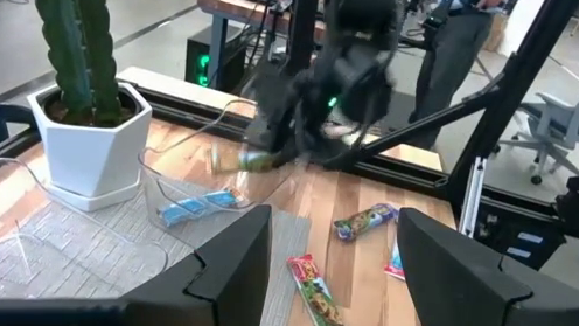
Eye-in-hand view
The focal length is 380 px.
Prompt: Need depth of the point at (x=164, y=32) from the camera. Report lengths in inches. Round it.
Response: Roughly 141 in from the viewpoint.

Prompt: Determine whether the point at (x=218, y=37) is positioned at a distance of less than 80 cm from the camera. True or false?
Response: False.

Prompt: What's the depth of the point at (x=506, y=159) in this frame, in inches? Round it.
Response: The depth is 120 in.

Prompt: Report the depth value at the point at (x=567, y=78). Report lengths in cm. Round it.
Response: About 420 cm from the camera.

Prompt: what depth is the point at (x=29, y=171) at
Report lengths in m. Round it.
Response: Looks like 0.58 m.

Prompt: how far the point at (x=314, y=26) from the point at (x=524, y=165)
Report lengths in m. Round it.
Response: Roughly 3.08 m.

